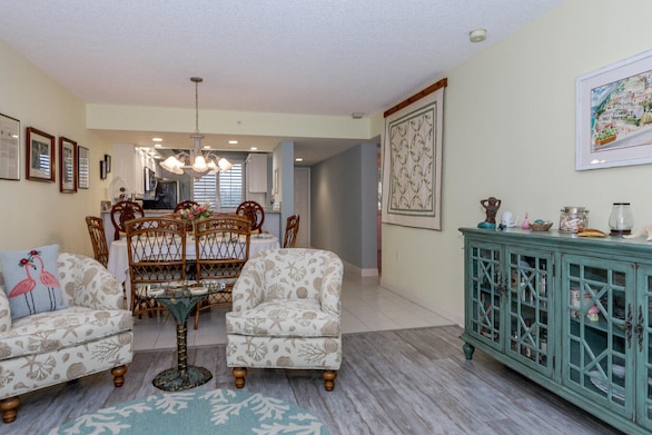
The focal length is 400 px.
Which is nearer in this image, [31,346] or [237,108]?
[31,346]

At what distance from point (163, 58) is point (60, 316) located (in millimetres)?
2340

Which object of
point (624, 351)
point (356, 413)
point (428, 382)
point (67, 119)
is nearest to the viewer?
point (624, 351)

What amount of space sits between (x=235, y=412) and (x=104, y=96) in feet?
13.7

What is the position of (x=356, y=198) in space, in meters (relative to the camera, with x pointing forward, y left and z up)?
(6.81, -0.51, 0.32)

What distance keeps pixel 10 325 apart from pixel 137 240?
1.65 metres

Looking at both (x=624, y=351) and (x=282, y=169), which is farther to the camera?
(x=282, y=169)

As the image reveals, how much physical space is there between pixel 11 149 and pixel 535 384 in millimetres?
4274

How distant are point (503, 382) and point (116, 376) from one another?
2433 mm

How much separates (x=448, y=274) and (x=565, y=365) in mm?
1900

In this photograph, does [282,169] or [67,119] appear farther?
[282,169]

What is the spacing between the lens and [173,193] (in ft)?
30.4

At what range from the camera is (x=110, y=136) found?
574cm

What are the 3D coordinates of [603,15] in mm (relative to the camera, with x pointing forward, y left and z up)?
(2410, -1630, 1191)

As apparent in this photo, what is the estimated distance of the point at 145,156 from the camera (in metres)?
7.42

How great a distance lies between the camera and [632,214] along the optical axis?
2221 millimetres

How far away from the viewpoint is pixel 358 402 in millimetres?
2332

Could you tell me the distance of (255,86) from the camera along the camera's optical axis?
4.37 m

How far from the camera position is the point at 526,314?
244cm

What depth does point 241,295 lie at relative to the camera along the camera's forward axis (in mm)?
2665

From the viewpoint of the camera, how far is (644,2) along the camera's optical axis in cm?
218

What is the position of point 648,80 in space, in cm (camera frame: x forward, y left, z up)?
(216, -169, 72)

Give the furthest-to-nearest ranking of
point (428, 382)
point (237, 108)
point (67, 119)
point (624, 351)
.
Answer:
point (237, 108), point (67, 119), point (428, 382), point (624, 351)
